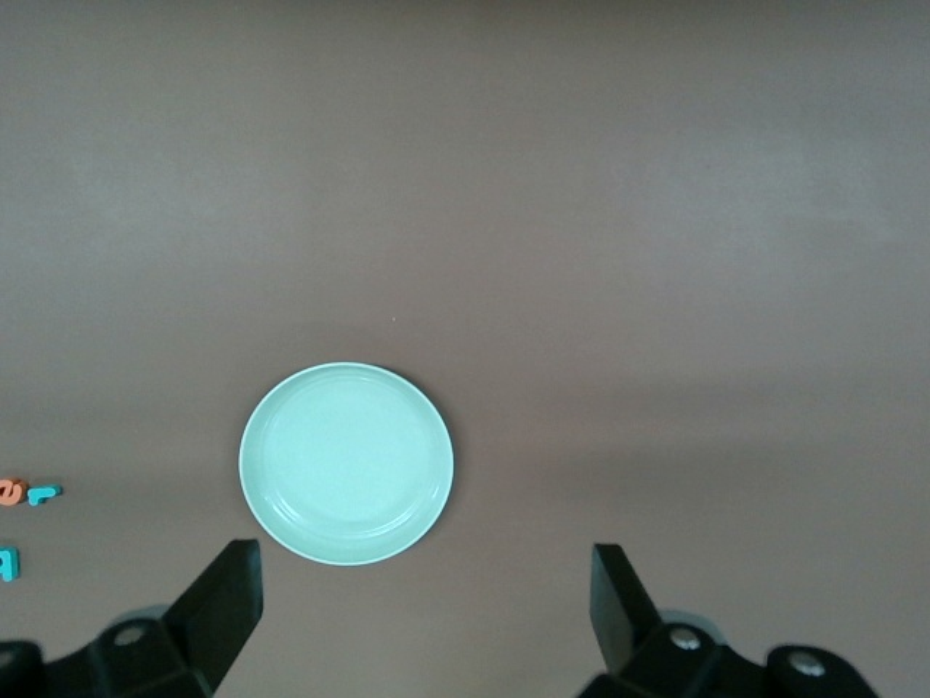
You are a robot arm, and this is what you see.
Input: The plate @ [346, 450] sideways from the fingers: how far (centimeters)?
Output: From here, 10.4 centimetres left.
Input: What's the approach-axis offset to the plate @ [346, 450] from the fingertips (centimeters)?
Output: Looks like 37.8 centimetres.
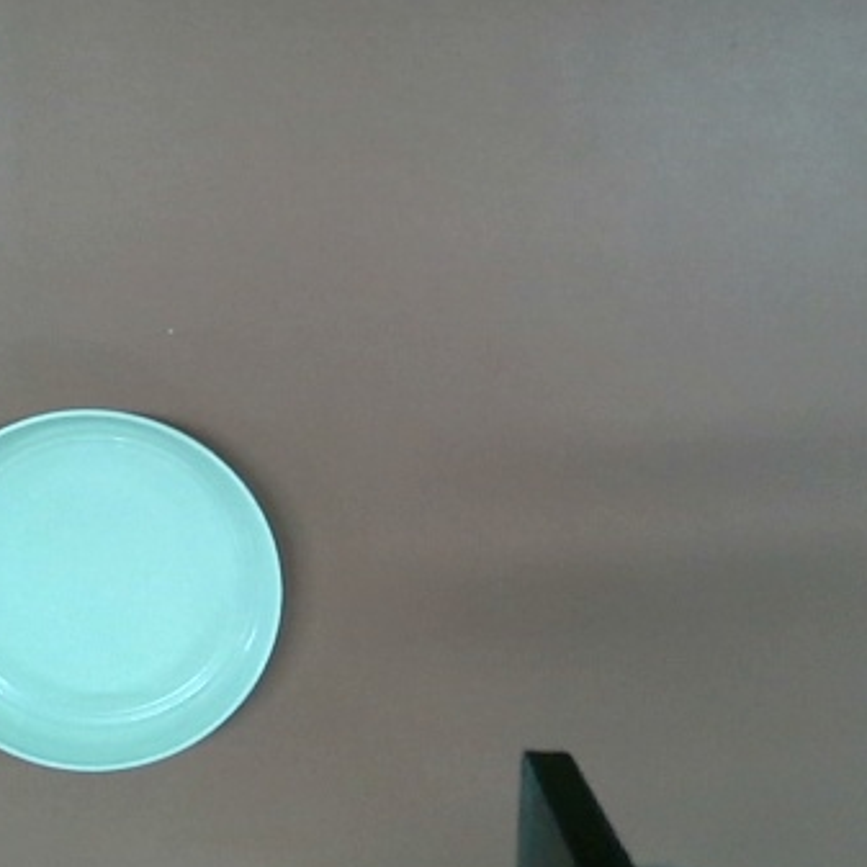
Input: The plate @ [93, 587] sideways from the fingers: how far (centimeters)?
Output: From here, 10.0 centimetres left.
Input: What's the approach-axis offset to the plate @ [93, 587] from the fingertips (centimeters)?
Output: Looks like 37.5 centimetres.
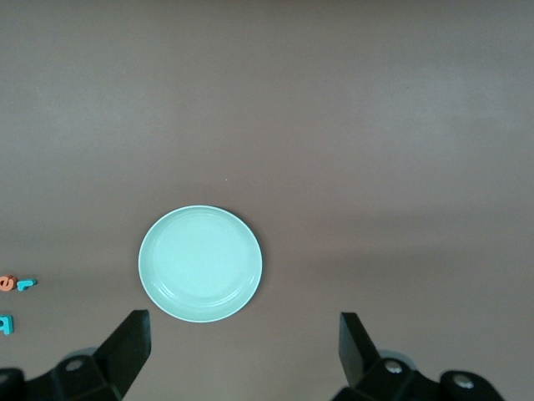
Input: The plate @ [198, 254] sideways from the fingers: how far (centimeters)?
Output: From here, 10.3 centimetres left.
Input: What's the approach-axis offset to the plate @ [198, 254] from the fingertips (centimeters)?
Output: Looks like 37.4 centimetres.
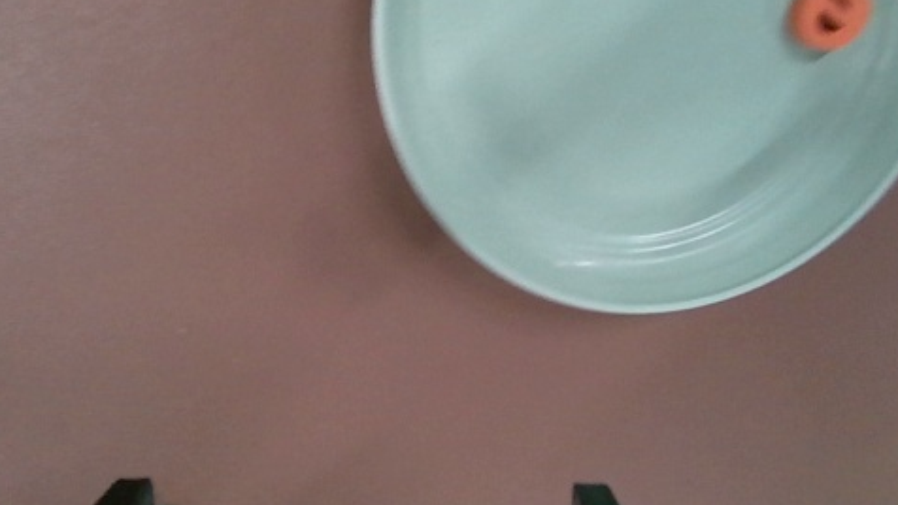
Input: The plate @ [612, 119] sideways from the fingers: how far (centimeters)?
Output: From here, 8.2 centimetres right.
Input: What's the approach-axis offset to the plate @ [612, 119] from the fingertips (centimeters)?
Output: Looks like 11.2 centimetres.
